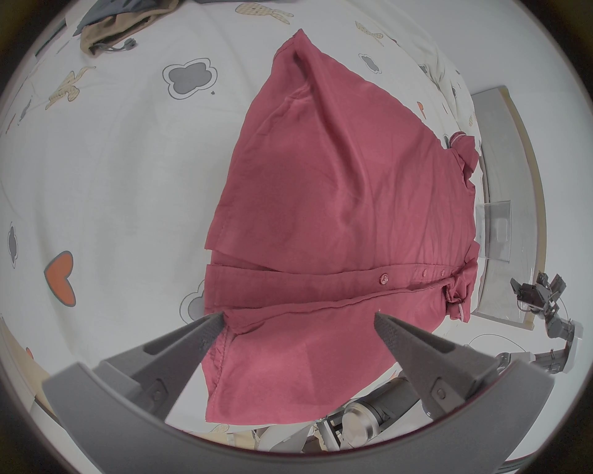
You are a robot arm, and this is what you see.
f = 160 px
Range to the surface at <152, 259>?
about 3.2 inches
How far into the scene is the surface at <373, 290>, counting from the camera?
about 5.5 inches
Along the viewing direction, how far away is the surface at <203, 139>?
about 3.5 inches
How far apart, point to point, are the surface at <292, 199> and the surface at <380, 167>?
about 4.1 inches
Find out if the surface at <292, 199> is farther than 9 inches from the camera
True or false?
false
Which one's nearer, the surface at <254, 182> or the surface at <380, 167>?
the surface at <254, 182>
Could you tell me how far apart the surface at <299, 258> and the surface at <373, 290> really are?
about 3.4 inches
